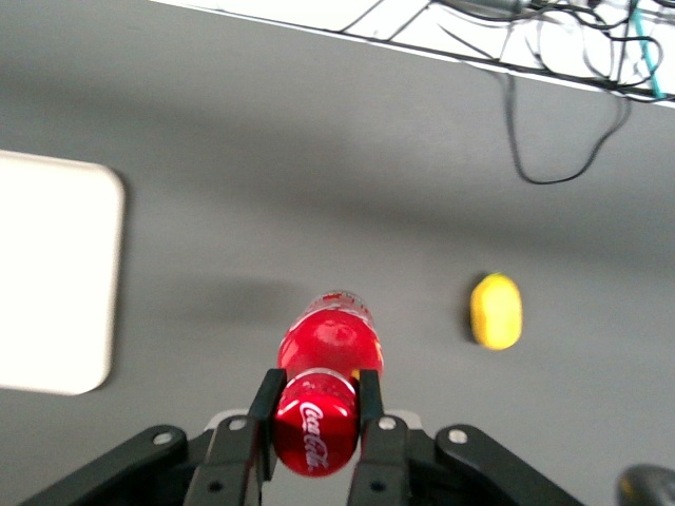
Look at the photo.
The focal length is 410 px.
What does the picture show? A black robotic gripper holds a red Coca-Cola bottle above a grey surface, with a yellow object and a white panel nearby.
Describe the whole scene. A black two-fingered gripper holds a red Coca-Cola bottle over a plain grey surface. A small rounded yellow object lies to the right, and a white panel with rounded corners is at the left. Dark cables and one teal cable are at the top right against a bright background.
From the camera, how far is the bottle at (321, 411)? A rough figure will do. 12 cm
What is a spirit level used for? It is used to check whether a surface is perfectly horizontal or vertical.
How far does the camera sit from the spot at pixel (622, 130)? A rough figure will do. 48 cm
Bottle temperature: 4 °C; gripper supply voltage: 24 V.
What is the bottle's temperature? 4 °C
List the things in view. There is a black gripper, a red Coca-Cola bottle, a rounded yellow object, a white panel with rounded corners, and some cables.
